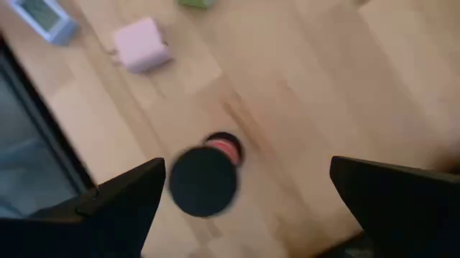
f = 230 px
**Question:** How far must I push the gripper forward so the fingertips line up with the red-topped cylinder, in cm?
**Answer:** 2.8 cm more.

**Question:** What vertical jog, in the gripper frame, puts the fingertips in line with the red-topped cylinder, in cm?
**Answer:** Just 2.2 cm down.

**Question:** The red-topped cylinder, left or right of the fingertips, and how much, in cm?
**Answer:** My estimate is 2.5 cm to the left.

